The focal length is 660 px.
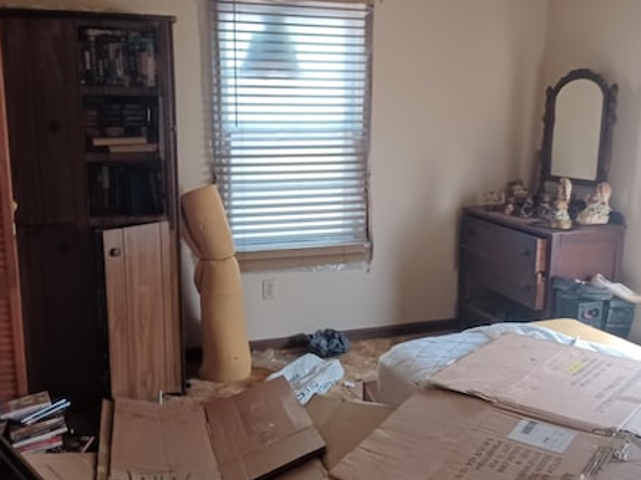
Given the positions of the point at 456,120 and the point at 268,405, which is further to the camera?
the point at 456,120

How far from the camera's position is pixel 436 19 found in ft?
12.6

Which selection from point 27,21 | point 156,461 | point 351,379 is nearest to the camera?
point 156,461

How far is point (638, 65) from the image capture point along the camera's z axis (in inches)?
134

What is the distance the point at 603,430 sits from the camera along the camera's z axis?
134cm

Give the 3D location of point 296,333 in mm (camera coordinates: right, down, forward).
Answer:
(-139, 552, 3871)

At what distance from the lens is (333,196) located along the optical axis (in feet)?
12.5

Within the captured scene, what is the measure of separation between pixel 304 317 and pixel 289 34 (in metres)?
1.59

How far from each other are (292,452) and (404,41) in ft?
9.39

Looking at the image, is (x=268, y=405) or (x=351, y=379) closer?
(x=268, y=405)

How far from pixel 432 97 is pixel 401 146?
0.35 m

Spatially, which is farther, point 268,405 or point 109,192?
point 109,192

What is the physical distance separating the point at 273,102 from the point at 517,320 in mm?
1877

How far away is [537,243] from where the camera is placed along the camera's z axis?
336 cm

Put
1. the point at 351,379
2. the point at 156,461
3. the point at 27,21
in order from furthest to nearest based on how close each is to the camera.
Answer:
the point at 351,379 > the point at 27,21 > the point at 156,461

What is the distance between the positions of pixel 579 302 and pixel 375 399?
56.6 inches

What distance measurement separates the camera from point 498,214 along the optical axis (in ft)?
12.5

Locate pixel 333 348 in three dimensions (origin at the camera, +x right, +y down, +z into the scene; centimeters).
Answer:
(8, 62, 372)

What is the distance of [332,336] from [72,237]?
1.54 metres

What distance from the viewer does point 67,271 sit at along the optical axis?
3.03 m

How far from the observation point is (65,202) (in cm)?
297

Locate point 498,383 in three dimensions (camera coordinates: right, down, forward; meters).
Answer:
(0.43, 0.34, 1.56)

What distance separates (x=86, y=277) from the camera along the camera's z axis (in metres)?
3.04
